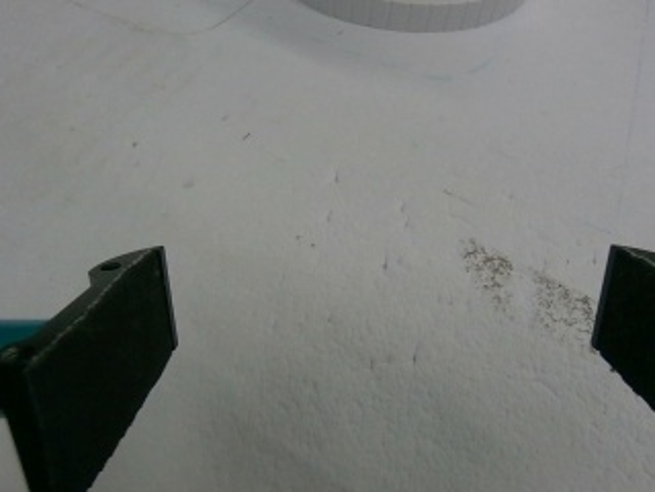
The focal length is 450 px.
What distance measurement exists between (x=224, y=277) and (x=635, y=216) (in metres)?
0.160

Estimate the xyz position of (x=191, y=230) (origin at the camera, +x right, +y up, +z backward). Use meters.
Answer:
(-0.048, 0.005, -0.158)

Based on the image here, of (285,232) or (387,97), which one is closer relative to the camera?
(285,232)

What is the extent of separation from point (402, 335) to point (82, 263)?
108mm

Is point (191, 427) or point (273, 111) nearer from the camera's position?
point (191, 427)

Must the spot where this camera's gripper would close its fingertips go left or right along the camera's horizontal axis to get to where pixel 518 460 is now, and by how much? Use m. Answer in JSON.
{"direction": "right", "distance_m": 0.043}

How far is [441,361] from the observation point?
5.39 inches

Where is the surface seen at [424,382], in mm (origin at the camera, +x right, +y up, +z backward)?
(29, -41, -133)

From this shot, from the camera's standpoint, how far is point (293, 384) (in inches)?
5.16

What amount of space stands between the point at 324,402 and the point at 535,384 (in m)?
0.065

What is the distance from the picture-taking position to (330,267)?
0.153m

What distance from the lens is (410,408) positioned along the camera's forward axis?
12.9 centimetres

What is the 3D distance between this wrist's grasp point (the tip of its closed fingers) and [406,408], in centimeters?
4.6

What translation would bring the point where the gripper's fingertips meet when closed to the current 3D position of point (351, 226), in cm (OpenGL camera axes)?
(-0.2, 1.3, -5.1)

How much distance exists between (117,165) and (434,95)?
0.462 feet

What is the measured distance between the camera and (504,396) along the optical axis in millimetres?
132

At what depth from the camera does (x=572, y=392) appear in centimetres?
13.3

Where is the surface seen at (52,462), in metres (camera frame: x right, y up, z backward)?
(-0.036, -0.028, -0.058)

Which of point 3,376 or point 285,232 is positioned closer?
point 3,376

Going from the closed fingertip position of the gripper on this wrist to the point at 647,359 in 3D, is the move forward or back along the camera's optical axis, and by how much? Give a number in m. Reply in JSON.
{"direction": "back", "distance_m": 0.033}

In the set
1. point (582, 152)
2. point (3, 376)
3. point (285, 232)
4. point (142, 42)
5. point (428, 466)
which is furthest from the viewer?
point (142, 42)

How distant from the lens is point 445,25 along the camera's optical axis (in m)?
0.232

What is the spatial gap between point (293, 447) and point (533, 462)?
0.219ft

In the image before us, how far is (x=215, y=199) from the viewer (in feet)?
0.546

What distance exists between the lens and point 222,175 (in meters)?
0.173

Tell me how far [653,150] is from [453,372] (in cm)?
14.7

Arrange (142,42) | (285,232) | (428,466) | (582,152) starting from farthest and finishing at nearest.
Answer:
(142,42), (582,152), (285,232), (428,466)
